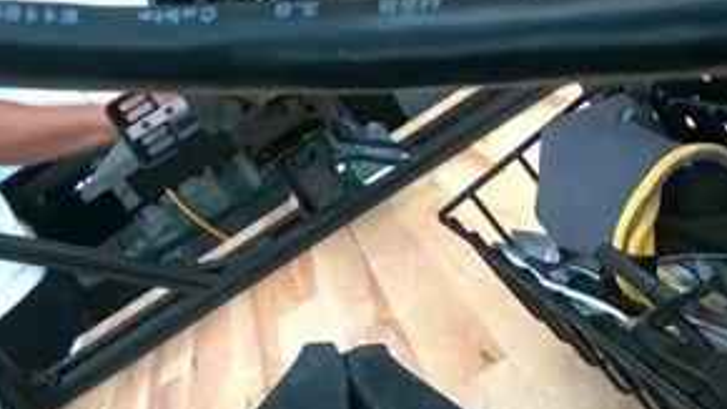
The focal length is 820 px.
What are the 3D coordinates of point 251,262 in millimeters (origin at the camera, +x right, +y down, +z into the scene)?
(-111, 57, 791)

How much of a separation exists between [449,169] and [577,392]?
1.267 ft

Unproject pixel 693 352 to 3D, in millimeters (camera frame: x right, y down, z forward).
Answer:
(112, 51, 289)

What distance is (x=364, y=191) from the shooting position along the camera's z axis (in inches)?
30.86

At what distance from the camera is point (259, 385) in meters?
0.573

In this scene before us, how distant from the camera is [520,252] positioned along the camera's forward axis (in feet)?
1.292

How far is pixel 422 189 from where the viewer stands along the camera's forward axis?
2.416 feet

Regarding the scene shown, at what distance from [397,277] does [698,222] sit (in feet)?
0.969

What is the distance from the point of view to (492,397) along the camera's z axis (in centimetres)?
41.4

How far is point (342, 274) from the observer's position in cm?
66.4

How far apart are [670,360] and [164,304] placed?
632 mm

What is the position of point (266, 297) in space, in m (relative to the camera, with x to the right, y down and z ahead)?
(-0.087, 0.083, 0.719)

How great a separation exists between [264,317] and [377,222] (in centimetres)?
13.1

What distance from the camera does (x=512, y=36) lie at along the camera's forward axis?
63mm

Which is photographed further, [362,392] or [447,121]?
[447,121]

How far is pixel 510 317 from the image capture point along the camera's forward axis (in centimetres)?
46.7

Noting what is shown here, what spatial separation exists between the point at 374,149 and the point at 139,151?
28.9 cm

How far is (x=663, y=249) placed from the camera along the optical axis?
1.103 feet

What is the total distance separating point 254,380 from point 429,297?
0.476 feet
